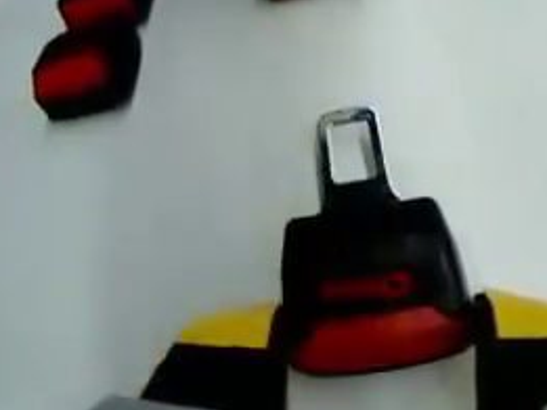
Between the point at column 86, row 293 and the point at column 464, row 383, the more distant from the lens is the point at column 86, row 293.
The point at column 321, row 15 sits 19.0 centimetres from the camera.
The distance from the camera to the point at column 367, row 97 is 16.5 centimetres.
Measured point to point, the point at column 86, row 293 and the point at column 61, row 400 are 4.6 centimetres apart.
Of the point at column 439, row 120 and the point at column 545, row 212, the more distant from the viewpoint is the point at column 439, row 120.
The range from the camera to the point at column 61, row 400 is 14.6 centimetres.
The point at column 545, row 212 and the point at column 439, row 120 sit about 5.3 centimetres from each other.
